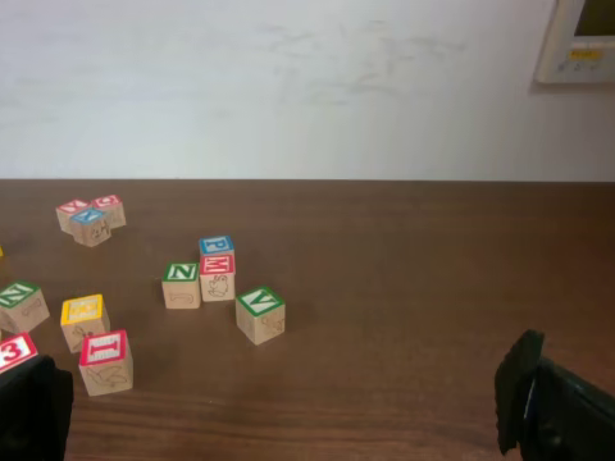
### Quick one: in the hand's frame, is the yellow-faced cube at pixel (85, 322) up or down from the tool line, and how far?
You'd move 12.6 centimetres down.

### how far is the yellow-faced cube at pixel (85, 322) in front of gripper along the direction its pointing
18.8 centimetres or so.

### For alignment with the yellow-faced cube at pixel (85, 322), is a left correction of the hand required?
Yes.

